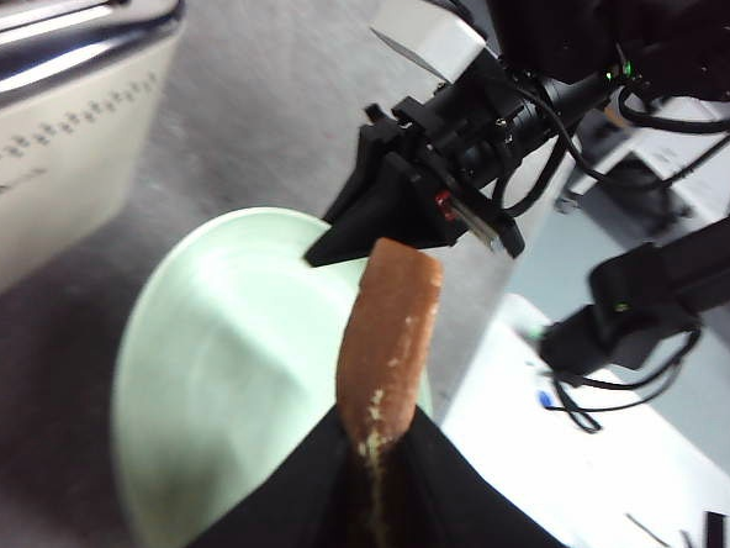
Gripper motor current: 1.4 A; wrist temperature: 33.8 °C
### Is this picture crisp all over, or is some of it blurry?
Some of it is blurry, including the pale green dish and parts of the background.

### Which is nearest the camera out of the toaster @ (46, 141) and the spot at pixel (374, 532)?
The spot at pixel (374, 532).

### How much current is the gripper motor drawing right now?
The gripper motor is drawing 1.4 A.

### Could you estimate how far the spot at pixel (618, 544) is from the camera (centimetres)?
About 48.3 cm.

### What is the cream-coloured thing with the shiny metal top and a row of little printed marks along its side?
A toaster

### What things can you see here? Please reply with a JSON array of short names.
["toaster", "green plate", "piece of bread", "black robot arms", "black grippers", "black cables", "grey tabletop"]

